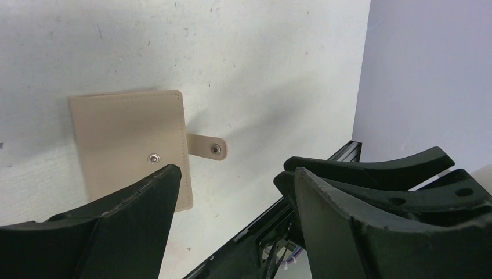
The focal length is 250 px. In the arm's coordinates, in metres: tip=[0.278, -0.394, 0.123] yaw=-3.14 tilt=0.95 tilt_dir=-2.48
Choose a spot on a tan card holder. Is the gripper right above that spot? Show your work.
Tan card holder: at (134, 139)
Spot straight below the gripper: (165, 139)
Error right in the image ~ -0.020 m
Error up in the image ~ 0.002 m
Image right, in the arm's axes = (cos(yaw), sin(yaw)) = (cos(-3.14), sin(-3.14)) = (-1.000, -0.002)
Image up, in the arm's axes = (-sin(yaw), cos(yaw)) = (0.002, -1.000)
Move = error right * image right + error up * image up = -0.020 * (-1.000, -0.002) + 0.002 * (0.002, -1.000) = (0.020, -0.002) m
New position = tip + move = (0.278, -0.394) + (0.020, -0.002) = (0.298, -0.396) m
Length of the move = sqrt(0.020**2 + (-0.002)**2) = 0.02010 m
Lined up (within 0.02 m)? 0.02010 >= 0.02, so no
